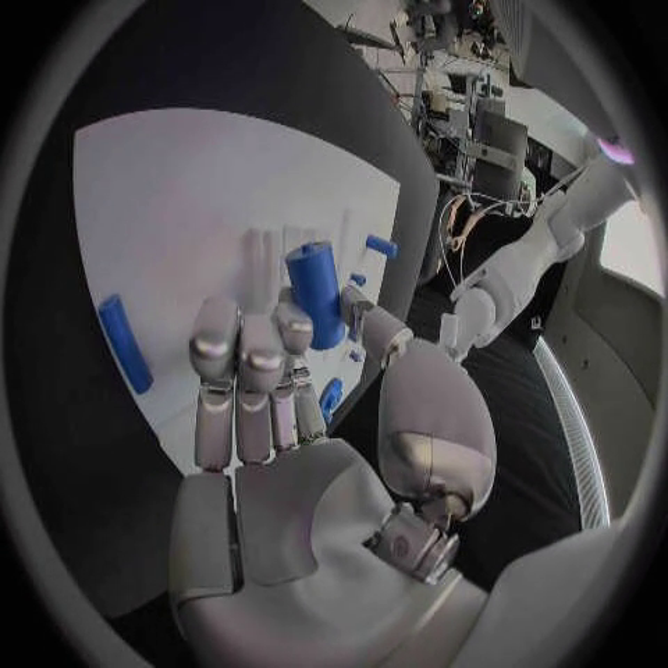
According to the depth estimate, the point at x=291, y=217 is 0.15 metres from the camera.
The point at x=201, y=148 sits 0.08 metres from the camera.
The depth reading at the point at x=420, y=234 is 0.50 metres.
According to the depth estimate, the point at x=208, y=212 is 0.10 metres from the camera.
